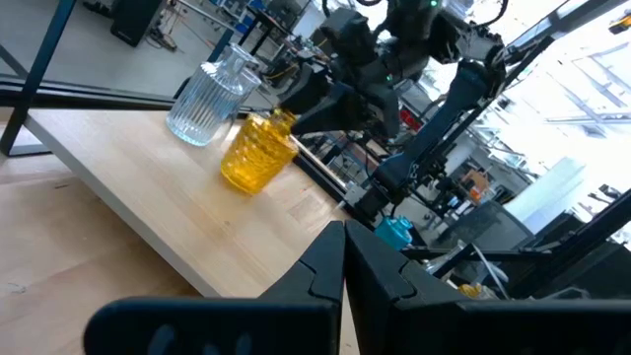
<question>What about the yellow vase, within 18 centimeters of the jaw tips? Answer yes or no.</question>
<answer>No.</answer>
